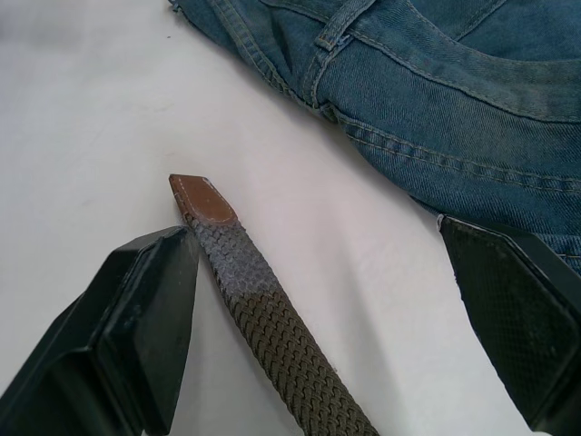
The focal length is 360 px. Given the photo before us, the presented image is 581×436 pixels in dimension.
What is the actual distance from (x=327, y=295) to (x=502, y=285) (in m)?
0.09

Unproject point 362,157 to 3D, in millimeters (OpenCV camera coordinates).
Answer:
(40, -29, 190)

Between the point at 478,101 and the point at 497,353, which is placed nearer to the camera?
the point at 497,353

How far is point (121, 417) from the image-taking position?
0.06 meters

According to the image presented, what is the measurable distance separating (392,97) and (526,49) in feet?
0.32

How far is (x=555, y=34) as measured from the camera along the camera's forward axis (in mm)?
209

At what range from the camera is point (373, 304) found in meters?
0.15

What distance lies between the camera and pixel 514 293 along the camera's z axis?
0.07 meters

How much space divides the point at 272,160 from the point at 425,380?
0.12 meters

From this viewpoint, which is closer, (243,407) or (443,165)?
(243,407)

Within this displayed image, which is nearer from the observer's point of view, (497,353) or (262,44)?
(497,353)

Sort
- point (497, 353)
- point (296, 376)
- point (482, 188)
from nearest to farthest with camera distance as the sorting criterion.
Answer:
1. point (497, 353)
2. point (296, 376)
3. point (482, 188)

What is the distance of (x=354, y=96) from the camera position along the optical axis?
0.19m

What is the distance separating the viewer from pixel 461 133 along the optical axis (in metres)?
0.17

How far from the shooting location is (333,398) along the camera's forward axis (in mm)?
112

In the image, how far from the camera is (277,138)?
196 millimetres

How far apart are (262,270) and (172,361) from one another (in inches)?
2.55

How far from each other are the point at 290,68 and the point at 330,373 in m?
0.16

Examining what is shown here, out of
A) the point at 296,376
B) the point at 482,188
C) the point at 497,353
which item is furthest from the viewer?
the point at 482,188

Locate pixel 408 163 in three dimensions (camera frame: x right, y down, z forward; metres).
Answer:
(0.060, -0.024, 0.176)

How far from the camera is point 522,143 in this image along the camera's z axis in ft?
0.56

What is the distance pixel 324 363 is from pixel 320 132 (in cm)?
12.4

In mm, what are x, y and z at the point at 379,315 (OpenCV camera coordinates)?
(38, 43, 144)
